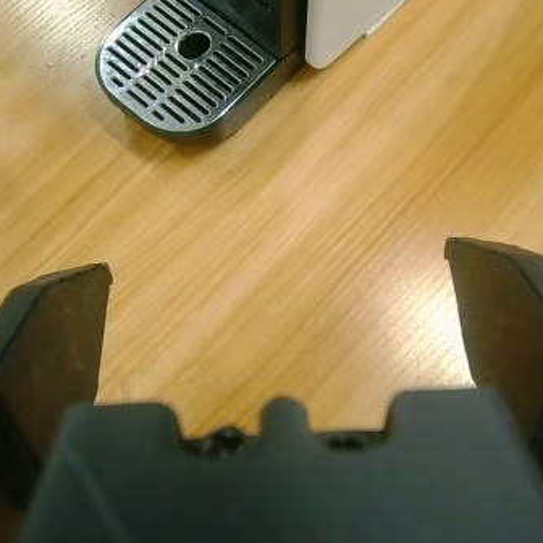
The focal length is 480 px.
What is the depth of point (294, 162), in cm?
27.1
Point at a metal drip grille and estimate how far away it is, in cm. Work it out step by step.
Location: (173, 63)
Edges: (131, 112), (221, 19)
Span in pixels = √((221 - 131)² + (112 - 19)²) = 129 px
Physical span ≈ 7.2 cm
Distance = focal length · physical span / span in pixels = 480 · 7.2 / 129 = 26.8 cm
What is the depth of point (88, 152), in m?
0.274
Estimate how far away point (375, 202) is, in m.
0.265
